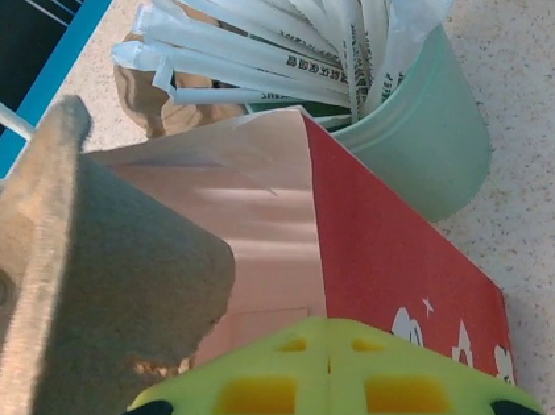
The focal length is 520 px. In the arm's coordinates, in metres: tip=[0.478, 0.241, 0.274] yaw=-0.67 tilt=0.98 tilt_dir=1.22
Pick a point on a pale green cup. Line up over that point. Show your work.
Pale green cup: at (423, 141)
Spot straight below the gripper: (516, 380)
Gap right in the picture ≈ -0.015 m
Gap up in the picture ≈ 0.112 m
Picture right, in the arm's axes = (cos(yaw), sin(yaw)) = (cos(-0.67), sin(-0.67)) = (0.784, -0.621)
Picture up, in the arm's axes = (-sin(yaw), cos(yaw)) = (0.621, 0.784)
Move = gap right × picture right + gap up × picture up = -0.015 × (0.784, -0.621) + 0.112 × (0.621, 0.784) = (0.058, 0.097) m
Goal = tip + move = (0.478, 0.241) + (0.058, 0.097) = (0.536, 0.338) m
Length of the move = √(0.058² + 0.097²) = 0.113 m
Lined up already (within 0.02 m)? 0.113 ≥ 0.02, so no
